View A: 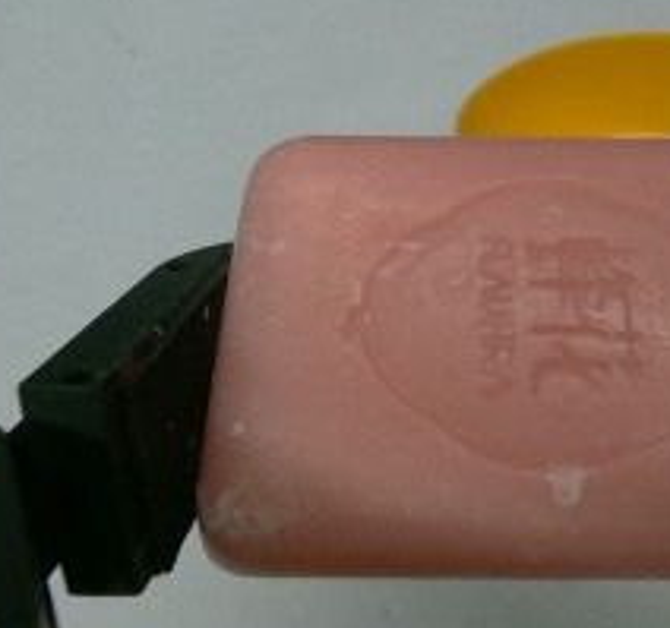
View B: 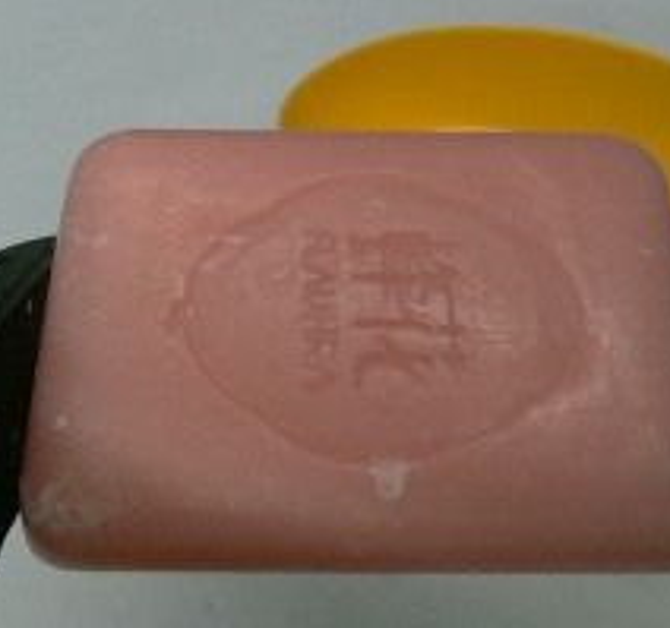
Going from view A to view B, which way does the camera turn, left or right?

right

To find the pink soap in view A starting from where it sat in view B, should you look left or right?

right

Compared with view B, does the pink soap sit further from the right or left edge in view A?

left

